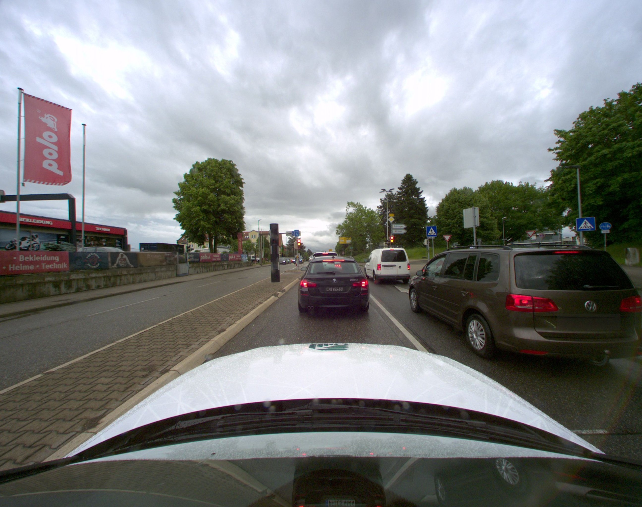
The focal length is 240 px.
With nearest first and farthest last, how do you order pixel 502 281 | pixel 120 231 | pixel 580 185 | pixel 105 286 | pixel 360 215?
pixel 502 281
pixel 105 286
pixel 580 185
pixel 120 231
pixel 360 215

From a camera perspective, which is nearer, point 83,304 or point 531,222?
point 83,304

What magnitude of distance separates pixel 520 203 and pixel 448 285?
71.4 meters

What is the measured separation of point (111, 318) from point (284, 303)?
4557 millimetres

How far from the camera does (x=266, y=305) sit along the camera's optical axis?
689cm

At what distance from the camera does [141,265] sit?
1654cm

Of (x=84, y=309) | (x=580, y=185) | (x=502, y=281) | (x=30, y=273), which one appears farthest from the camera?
(x=580, y=185)

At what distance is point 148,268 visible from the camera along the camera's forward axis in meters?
17.1

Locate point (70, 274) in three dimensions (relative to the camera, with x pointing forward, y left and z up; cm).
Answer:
(1186, 1257, -111)

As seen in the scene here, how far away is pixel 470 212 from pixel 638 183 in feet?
61.2

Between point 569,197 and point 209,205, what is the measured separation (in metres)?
42.1

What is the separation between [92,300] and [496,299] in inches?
560

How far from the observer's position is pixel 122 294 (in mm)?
11932

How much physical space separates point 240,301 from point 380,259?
7068 millimetres

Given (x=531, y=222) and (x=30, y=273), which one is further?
(x=531, y=222)

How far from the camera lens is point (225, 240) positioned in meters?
44.1

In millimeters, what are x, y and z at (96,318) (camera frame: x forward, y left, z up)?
(6551, 6236, -1778)

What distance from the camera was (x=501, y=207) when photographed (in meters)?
63.8

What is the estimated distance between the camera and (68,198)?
1086 inches

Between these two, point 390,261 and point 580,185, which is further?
point 580,185

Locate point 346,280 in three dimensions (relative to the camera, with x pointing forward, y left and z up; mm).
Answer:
(5589, -499, -653)

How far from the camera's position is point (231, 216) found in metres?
37.1

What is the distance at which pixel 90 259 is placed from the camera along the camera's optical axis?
1291 centimetres
